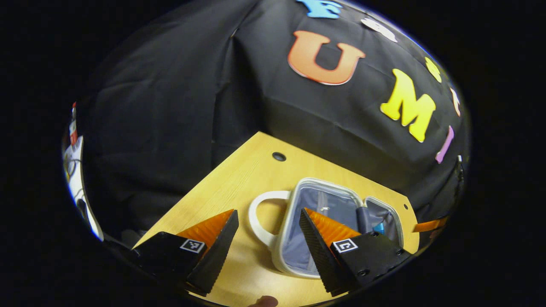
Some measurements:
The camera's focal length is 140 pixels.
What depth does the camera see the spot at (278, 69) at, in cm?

The spot at (278, 69) sits about 42.0 centimetres away.

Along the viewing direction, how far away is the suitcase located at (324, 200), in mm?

About 280 millimetres.

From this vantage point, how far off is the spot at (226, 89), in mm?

The depth is 481 millimetres.

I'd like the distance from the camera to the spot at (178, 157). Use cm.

It's roughly 48.8 centimetres from the lens.

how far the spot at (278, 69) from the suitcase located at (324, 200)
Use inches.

It's about 20.4 inches.

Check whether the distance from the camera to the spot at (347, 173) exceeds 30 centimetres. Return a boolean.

True

